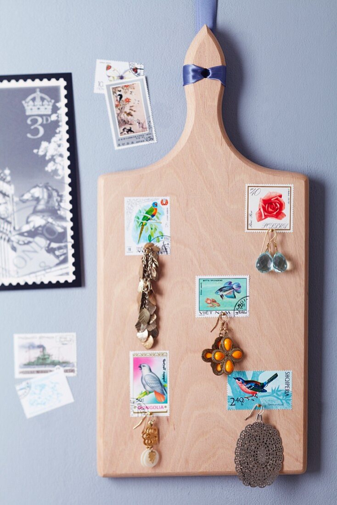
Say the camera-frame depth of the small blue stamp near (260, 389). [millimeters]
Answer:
About 434 mm.
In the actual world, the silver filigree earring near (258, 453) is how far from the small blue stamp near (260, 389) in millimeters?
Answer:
About 44 mm.
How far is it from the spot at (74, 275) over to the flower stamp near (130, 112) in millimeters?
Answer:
About 125 mm.
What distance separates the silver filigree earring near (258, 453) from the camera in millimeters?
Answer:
About 429 mm.
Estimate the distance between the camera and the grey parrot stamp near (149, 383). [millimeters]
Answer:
About 430 mm.
